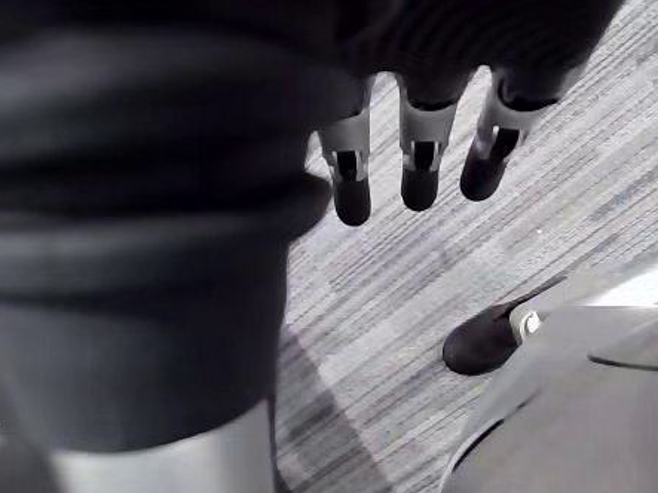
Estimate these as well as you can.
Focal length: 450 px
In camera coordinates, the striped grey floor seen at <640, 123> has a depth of 0.56 m.
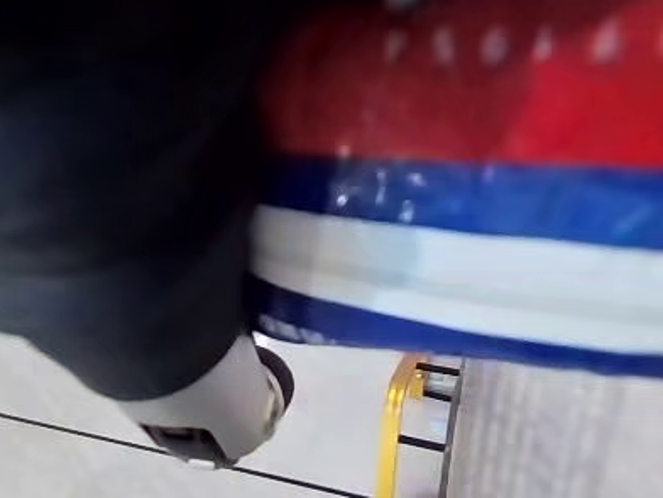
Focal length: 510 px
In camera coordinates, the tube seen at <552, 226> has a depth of 0.06 m.
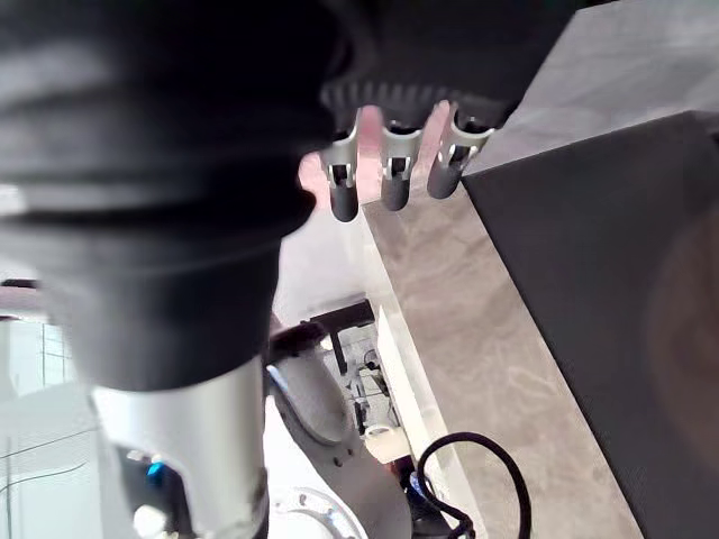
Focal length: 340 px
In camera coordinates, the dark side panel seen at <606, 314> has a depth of 0.55 m.
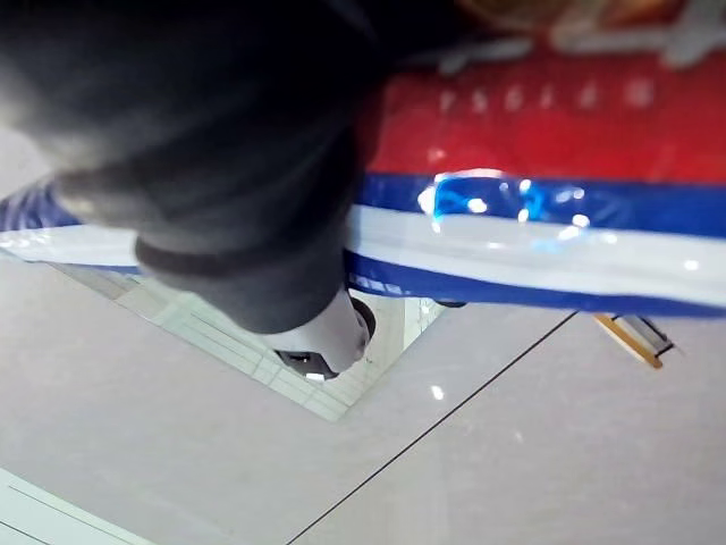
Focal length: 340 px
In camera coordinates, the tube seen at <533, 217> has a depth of 0.07 m.
